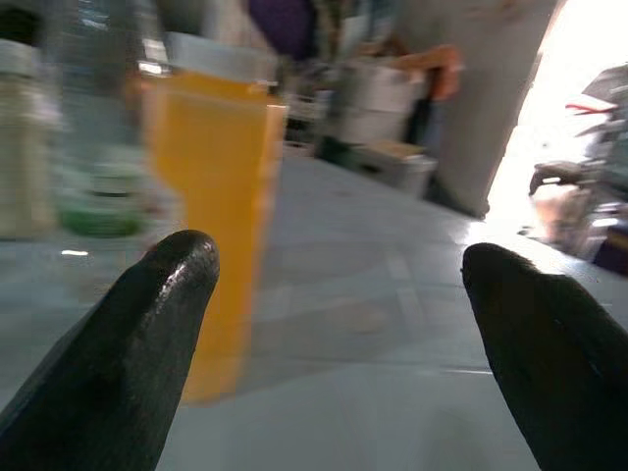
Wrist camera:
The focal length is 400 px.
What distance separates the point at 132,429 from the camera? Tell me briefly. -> 6.4 centimetres, roughly.
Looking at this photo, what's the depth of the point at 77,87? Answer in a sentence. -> The depth is 19.1 centimetres.
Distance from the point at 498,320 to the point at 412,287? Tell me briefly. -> ~29.5 centimetres
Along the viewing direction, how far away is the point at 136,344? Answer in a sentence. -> The camera is 6.4 centimetres from the point at 136,344.
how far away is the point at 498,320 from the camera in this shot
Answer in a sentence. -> It's about 8.4 centimetres away.
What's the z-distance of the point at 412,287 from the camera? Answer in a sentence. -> Its depth is about 37.2 centimetres.
